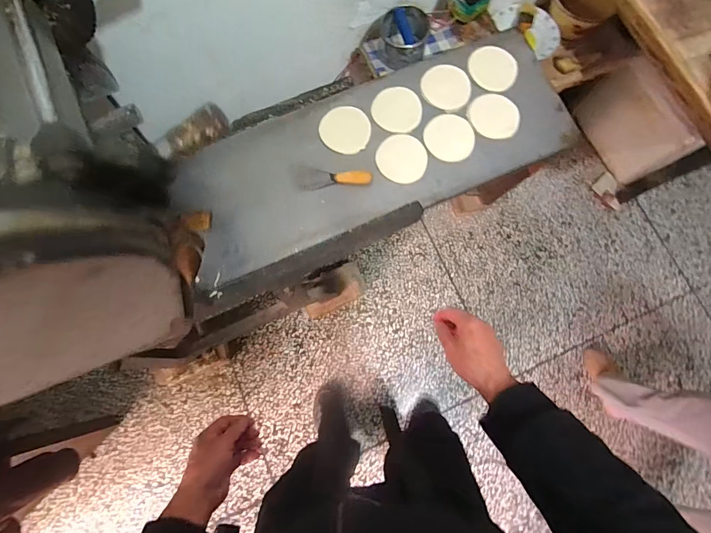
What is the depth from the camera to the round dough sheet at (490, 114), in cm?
89.5
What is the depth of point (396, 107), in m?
0.880
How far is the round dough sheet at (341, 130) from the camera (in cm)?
88.0
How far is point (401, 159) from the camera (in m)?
0.875
